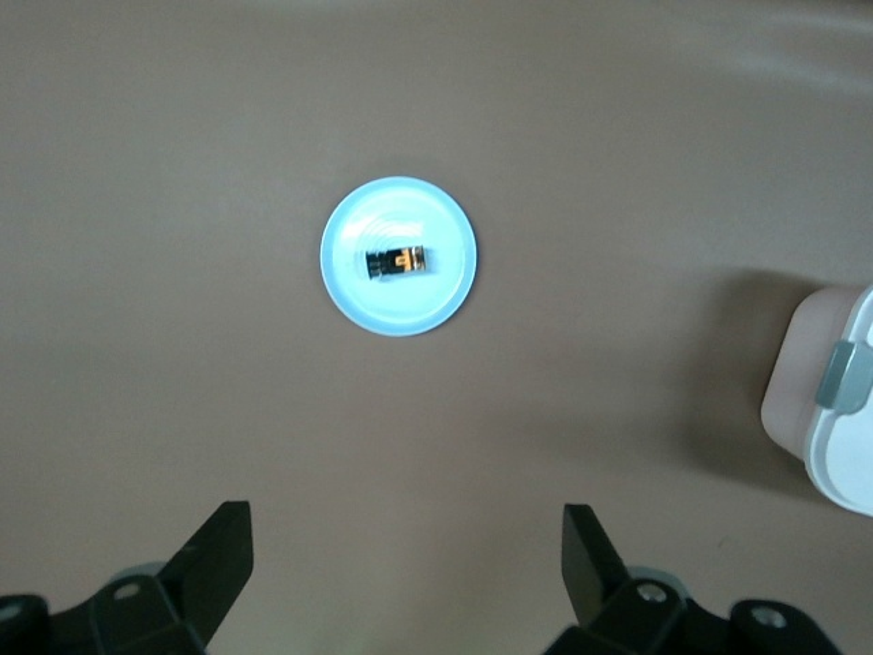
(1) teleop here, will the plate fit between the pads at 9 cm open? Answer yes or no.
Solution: No.
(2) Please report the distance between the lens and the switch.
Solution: 60.2 cm.
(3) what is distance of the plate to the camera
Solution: 64.2 cm.
